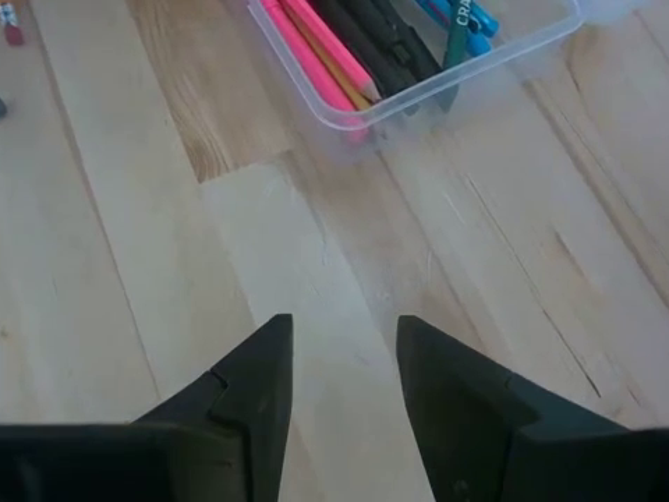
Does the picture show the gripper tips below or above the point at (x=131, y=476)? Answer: above
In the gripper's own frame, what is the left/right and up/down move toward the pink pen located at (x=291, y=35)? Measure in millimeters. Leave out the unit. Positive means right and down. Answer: (-17, -77)
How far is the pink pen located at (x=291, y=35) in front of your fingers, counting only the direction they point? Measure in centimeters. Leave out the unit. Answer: 13.2
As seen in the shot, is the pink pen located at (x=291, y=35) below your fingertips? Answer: no
